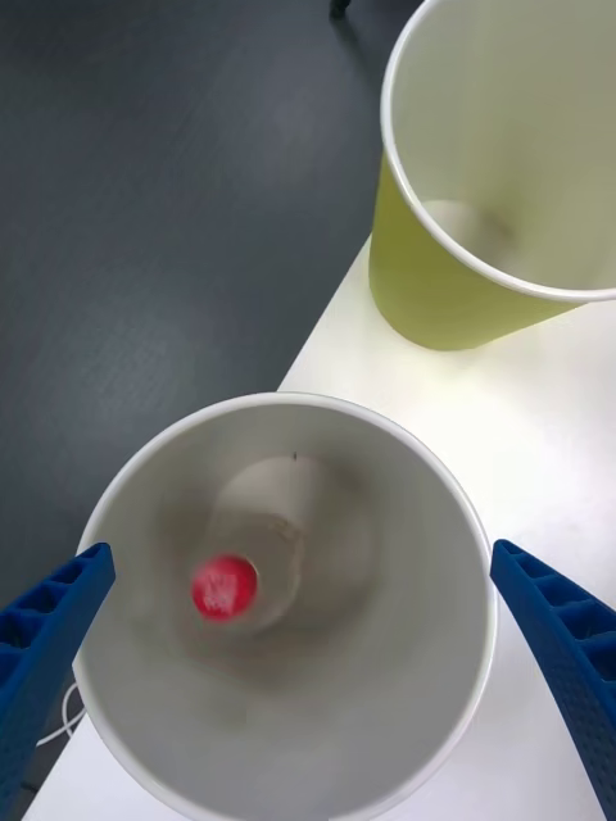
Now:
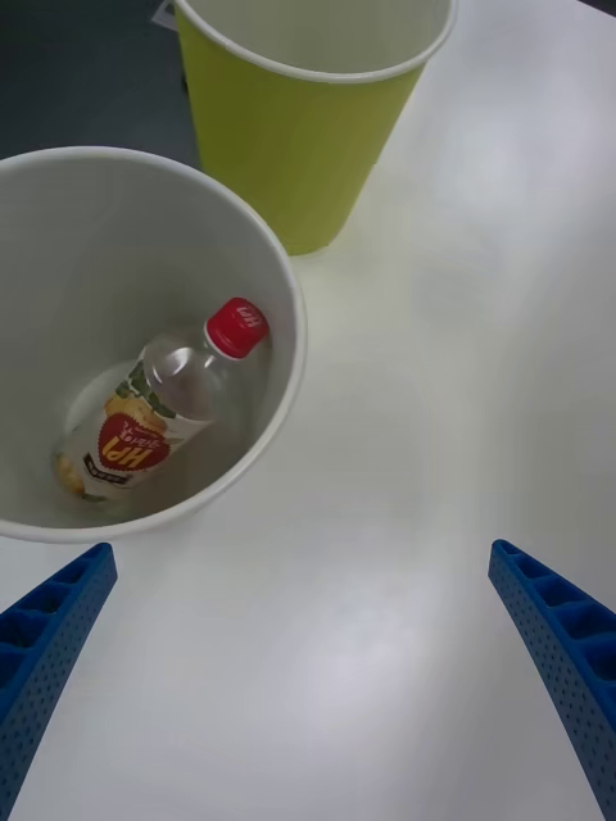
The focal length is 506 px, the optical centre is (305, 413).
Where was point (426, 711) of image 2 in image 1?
out of view
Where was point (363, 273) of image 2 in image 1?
[527, 376]
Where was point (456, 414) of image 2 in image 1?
[600, 553]
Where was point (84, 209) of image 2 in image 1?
[271, 421]
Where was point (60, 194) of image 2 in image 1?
[253, 418]
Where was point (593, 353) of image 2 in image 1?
out of view
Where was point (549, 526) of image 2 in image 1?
out of view
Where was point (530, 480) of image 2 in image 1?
out of view
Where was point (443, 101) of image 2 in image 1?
out of view
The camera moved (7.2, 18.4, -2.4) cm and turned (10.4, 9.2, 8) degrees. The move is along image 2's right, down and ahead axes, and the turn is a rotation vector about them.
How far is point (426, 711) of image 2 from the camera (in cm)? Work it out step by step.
In image 1: out of view, so can't triangulate
Depth by eye: about 41.9 cm
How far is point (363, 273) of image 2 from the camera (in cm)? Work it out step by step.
In image 1: (527, 376)
Lens distortion: small
Without the rotation = (527, 376) rotated by (-10.4, -9.2, -8) degrees = (435, 444)
Shift in y = 444 - 273 = 171 px
Pixels from centre = 444 - 413 = 31 px
Depth = (focal length * move down - pixels from centre * move ahead) / shift = (506 * 18.4 - 31 * (-2.4)) / 171 = (9310.4 - (-74.4)) / 171 = 9384.8 / 171 = 54.9 cm
